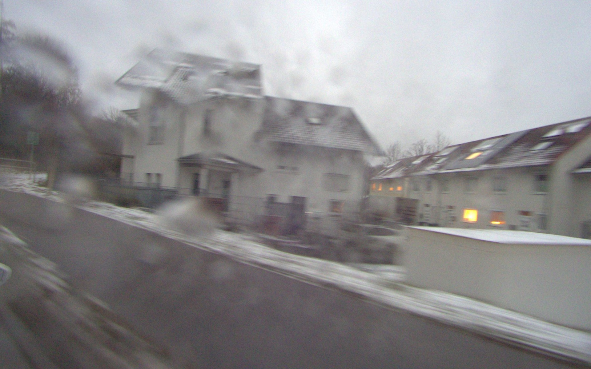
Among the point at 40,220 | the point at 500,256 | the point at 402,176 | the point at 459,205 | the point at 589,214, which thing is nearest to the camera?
the point at 500,256

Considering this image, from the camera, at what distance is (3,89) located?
26.0 m

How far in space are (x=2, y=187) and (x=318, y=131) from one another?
17032 millimetres

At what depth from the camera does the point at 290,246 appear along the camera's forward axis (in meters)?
15.3

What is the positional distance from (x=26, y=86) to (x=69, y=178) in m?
16.9

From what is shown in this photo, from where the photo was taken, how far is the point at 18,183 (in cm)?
1590

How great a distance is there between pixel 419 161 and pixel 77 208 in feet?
151

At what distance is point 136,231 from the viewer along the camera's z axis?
7.41 m

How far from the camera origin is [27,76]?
27041 mm

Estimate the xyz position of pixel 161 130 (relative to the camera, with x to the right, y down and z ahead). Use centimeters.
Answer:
(-803, -357, 1799)

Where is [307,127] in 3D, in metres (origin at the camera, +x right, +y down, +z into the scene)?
(0.69, -4.23, 20.55)

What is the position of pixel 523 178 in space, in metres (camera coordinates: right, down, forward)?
(17.28, -1.05, 23.14)

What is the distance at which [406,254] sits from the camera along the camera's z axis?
933 centimetres

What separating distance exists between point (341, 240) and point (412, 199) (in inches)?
1062

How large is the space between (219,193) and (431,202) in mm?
25135

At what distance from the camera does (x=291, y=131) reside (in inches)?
772

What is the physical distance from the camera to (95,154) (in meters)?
18.4

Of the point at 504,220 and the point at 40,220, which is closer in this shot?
the point at 40,220

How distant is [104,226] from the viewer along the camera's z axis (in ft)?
24.5

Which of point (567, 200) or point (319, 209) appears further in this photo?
point (567, 200)

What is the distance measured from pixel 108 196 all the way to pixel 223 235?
25.1ft

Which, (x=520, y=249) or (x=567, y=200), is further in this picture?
(x=567, y=200)

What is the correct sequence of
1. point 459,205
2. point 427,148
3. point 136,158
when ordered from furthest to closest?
point 427,148, point 459,205, point 136,158
